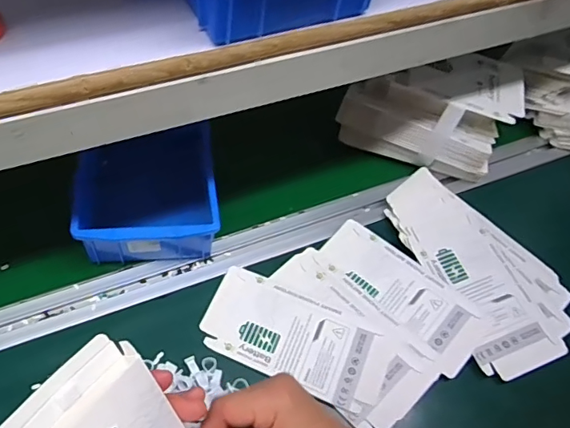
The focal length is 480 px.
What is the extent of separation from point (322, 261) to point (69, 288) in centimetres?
25.3

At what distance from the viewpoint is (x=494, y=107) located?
1.840 feet

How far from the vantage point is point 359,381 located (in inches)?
16.91

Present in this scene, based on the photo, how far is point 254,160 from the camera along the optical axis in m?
0.67

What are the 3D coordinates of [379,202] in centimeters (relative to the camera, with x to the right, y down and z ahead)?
(10.5, -1.1, 55.8)

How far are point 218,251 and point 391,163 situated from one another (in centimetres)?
24.5

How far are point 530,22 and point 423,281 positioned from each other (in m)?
0.25

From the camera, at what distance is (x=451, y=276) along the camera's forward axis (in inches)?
19.80

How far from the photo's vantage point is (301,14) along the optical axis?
33.6cm

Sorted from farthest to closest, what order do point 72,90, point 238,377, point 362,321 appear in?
point 362,321 → point 238,377 → point 72,90

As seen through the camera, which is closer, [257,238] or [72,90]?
[72,90]

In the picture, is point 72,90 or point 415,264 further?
point 415,264

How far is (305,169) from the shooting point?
655 mm

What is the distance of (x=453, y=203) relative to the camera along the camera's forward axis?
555 mm

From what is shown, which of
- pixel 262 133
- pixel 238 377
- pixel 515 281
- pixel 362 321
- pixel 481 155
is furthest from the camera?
pixel 262 133

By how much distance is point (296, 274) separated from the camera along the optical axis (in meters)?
0.48

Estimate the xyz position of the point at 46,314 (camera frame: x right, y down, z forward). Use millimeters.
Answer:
(-227, 95, 432)

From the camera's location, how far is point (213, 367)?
16.31 inches

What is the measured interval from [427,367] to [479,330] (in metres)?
0.06

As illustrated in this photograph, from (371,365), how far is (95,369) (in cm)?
26.4

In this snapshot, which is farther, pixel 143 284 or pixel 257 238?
pixel 257 238

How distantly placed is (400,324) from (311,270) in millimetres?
100

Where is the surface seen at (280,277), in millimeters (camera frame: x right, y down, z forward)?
(-5, 64, 475)
